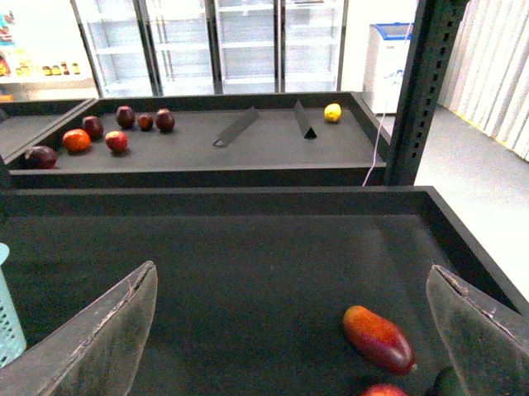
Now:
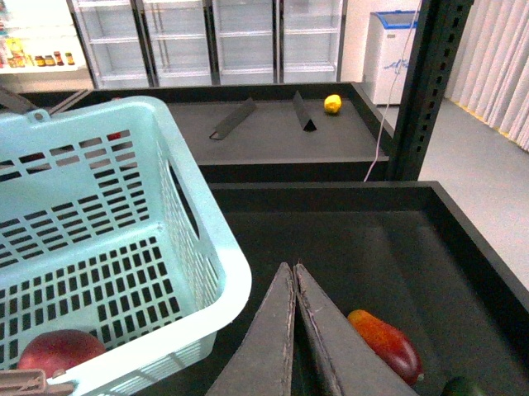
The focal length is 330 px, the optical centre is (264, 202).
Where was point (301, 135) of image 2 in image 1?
[301, 142]
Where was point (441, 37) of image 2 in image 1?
[433, 50]
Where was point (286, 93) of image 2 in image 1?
[287, 102]
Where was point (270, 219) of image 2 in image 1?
[272, 222]
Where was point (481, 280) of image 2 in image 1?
[473, 278]
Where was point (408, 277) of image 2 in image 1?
[404, 277]
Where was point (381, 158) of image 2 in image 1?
[379, 164]
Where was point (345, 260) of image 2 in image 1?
[343, 260]
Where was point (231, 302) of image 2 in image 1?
moved
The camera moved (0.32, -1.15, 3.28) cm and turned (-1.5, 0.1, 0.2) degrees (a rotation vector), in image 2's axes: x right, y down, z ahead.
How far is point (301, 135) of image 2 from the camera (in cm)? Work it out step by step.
Match in image 1: (301, 142)
Lens distortion: small
Without the rotation = (301, 142) rotated by (1.5, -0.1, -0.2) degrees = (300, 133)
Disparity in y = 133 - 135 = -2 px, too small to triangulate
Estimated depth: about 113.4 cm
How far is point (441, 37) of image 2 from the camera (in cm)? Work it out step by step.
Match in image 1: (433, 50)
Lens distortion: small
Without the rotation = (433, 50) rotated by (1.5, -0.1, -0.2) degrees = (434, 39)
Disparity in x = 434 - 441 = -7 px, too small to triangulate
Estimated depth: about 59.2 cm
